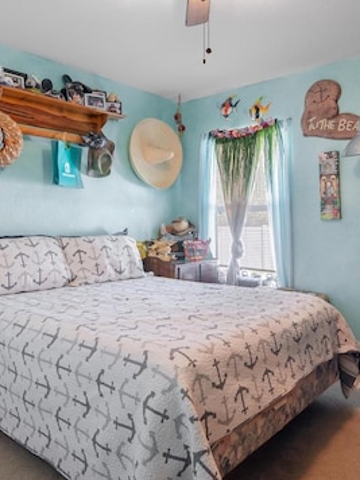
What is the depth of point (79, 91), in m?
3.323
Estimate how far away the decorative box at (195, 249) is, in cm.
377.0
